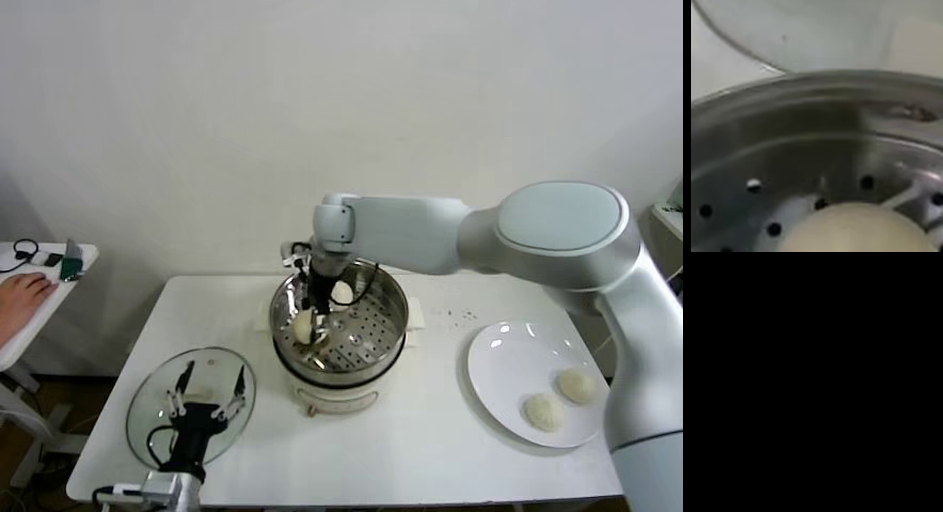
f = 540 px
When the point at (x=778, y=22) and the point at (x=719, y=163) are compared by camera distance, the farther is the point at (x=778, y=22).
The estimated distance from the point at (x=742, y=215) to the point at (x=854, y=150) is 6.0 cm.
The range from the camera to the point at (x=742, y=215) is 25.0 cm.
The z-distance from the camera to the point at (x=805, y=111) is 21.4 cm.
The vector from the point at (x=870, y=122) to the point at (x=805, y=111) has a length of 3.3 cm.
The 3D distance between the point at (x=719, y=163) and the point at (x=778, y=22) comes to 22.0 cm.
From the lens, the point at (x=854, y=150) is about 24.9 cm away.
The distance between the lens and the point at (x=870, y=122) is 23.1 cm.
